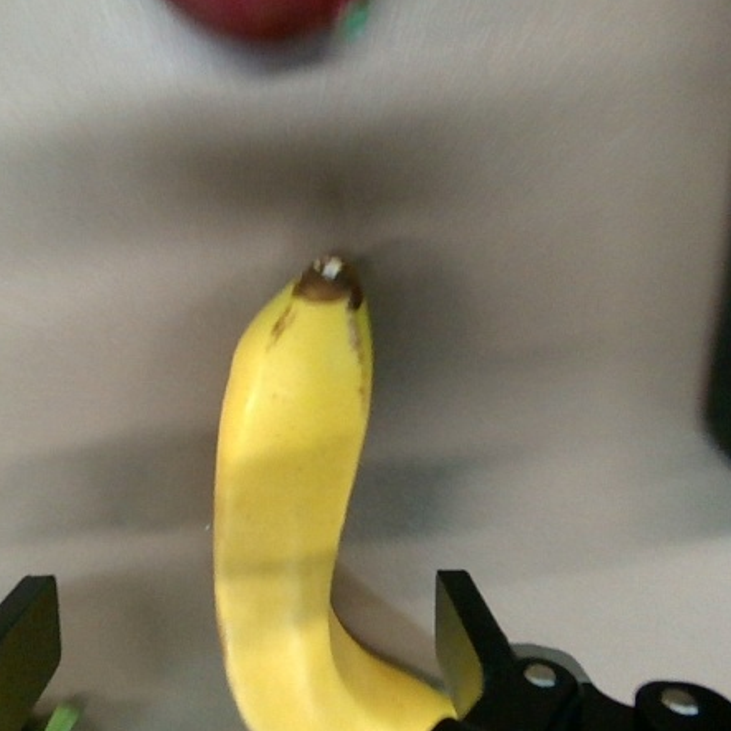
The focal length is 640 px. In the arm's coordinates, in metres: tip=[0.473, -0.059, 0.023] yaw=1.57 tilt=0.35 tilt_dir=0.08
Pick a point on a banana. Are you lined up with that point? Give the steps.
Banana: pixel (302, 677)
Going straight down, the gripper lands at: (250, 587)
Error right in the image ~ 0.013 m
Error up in the image ~ -0.034 m
Image right, in the arm's axes = (cos(yaw), sin(yaw)) = (cos(1.57), sin(1.57)) = (0.001, 1.000)
Image up, in the arm's axes = (-sin(yaw), cos(yaw)) = (-1.000, 0.001)
Move = error right * image right + error up * image up = 0.013 * (0.001, 1.000) + (-0.034) * (-1.000, 0.001) = (0.034, 0.013) m
Target = tip + move = (0.473, -0.059) + (0.034, 0.013) = (0.507, -0.046) m
Distance to move = sqrt(0.034**2 + 0.013**2) = 0.036 m
Lined up (within 0.02 m)? 0.036 >= 0.02, so no
